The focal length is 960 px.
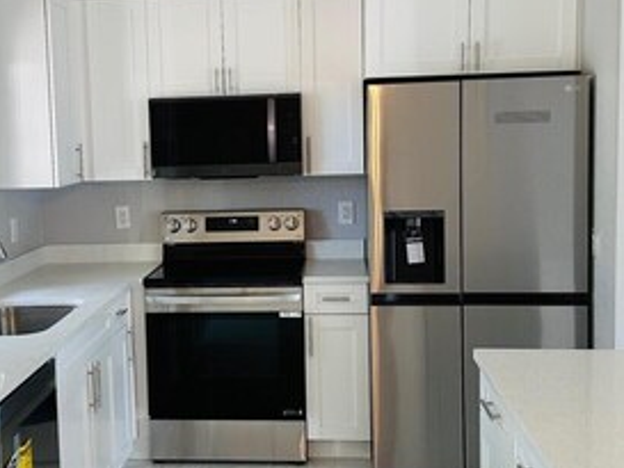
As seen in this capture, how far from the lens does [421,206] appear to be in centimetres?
406

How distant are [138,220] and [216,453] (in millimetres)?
1269

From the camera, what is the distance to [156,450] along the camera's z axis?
441cm

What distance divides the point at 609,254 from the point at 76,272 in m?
2.35

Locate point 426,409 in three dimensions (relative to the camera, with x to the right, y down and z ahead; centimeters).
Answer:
(48, 76, 420)

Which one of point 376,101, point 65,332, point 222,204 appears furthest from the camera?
point 222,204

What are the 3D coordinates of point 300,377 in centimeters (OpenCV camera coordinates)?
(-6, 65, 437)

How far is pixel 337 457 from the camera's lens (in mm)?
4551

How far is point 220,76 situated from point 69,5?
0.78 metres

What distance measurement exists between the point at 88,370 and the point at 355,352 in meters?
1.38

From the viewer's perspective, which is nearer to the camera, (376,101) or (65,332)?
(65,332)

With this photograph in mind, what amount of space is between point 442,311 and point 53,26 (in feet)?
6.89

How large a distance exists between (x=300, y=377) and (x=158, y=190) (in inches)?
49.1

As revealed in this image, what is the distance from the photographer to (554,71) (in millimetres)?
4224

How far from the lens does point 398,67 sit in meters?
4.25

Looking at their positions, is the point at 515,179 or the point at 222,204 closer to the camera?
the point at 515,179

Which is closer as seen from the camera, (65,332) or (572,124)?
(65,332)

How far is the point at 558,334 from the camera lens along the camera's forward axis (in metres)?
4.12

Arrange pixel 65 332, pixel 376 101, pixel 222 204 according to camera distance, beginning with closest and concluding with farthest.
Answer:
1. pixel 65 332
2. pixel 376 101
3. pixel 222 204

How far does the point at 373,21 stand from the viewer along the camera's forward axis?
4.25m

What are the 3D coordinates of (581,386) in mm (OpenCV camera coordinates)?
(671, 384, 2493)

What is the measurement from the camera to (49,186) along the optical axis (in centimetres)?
414

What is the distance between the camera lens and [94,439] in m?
3.50
